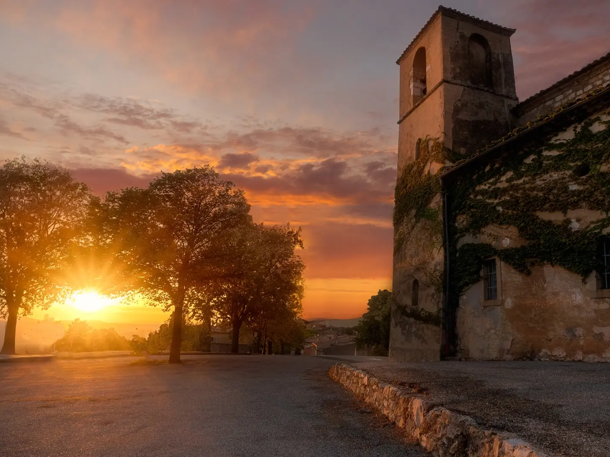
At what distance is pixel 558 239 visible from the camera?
41.2 feet

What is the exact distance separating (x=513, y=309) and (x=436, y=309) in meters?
3.76

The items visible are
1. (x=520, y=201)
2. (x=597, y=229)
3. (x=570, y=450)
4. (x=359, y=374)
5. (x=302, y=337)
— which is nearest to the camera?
(x=570, y=450)

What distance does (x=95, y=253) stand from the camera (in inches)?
811

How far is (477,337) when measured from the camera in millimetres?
15408

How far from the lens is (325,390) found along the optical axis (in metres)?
10.5

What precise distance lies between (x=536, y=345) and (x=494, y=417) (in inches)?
367

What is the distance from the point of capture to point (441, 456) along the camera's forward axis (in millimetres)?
4954

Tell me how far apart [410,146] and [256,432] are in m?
17.4

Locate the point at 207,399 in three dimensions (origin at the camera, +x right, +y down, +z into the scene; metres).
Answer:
(-2.02, 3.58, 9.56)

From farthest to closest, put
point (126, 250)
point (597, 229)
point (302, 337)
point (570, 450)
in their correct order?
point (302, 337)
point (126, 250)
point (597, 229)
point (570, 450)

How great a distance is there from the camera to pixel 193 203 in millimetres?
21016

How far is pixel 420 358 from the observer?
1780 cm

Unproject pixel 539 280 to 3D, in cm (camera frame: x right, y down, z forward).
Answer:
(700, 156, 1312)

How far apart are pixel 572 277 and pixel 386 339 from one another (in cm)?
2755

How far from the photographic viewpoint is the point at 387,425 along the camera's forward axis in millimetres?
6647

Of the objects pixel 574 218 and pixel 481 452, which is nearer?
pixel 481 452

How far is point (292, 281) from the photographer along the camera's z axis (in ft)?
116

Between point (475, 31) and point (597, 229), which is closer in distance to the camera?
point (597, 229)

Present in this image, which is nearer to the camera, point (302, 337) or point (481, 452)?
point (481, 452)

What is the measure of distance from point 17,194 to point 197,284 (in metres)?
12.8

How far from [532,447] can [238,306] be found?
32347 millimetres

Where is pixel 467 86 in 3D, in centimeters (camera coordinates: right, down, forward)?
(710, -620, 1934)
